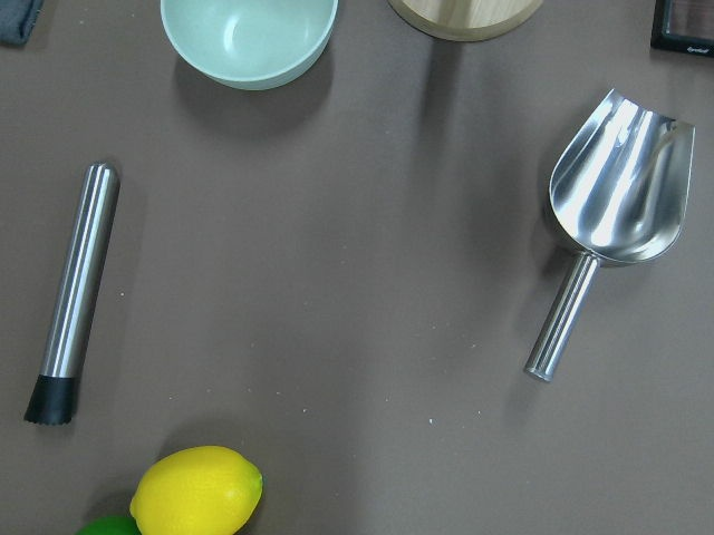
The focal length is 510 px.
I'd like the distance from the camera to the surface at (203,242). In inches, please.
Answer: 16.6 in
What's the distance to the surface at (556,275) from the camera position? In inches, please.
Answer: 15.8 in
Compute the depth of the surface at (476,415) in camera coordinates. In inches, please.
Answer: 15.4 in
Where along the depth axis is the surface at (250,322), counting from the camera? In inches, please.
Answer: 16.2 in
depth of the surface at (301,418)
In inches, please.
Answer: 15.7 in
